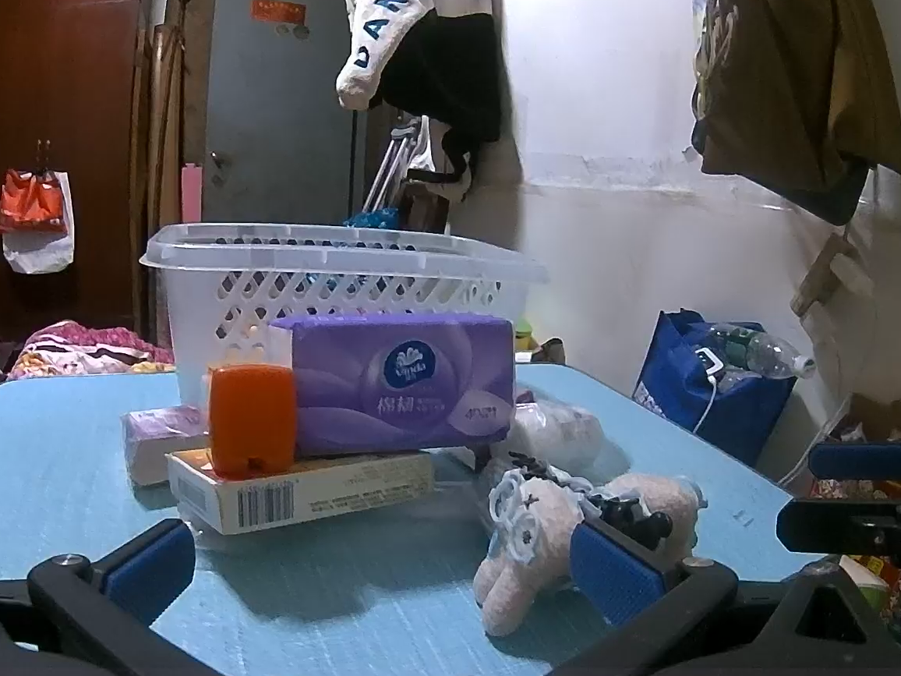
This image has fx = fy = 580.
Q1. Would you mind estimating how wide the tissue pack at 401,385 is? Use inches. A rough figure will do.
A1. 3 in

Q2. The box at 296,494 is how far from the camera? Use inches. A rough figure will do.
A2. 10 in

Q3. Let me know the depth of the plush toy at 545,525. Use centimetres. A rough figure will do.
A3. 21 cm

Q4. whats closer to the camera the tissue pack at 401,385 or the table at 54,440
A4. The tissue pack

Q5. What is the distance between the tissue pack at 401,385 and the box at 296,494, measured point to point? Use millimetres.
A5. 73 mm

